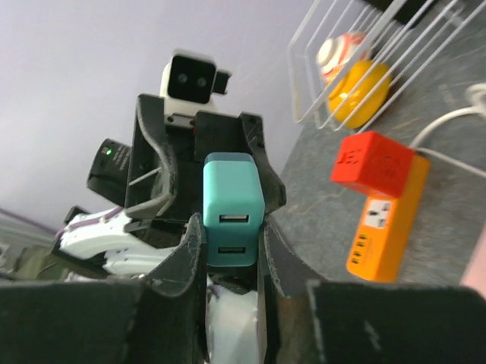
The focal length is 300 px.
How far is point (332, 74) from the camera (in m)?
0.531
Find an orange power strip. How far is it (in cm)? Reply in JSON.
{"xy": [377, 252], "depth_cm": 33.5}
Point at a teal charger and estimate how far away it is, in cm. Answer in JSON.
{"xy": [233, 202], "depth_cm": 12.3}
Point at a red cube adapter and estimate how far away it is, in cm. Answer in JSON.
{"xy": [372, 166], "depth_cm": 31.7}
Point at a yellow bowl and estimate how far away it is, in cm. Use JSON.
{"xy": [367, 110], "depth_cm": 44.4}
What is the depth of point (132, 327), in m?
0.041
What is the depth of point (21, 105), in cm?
66.6
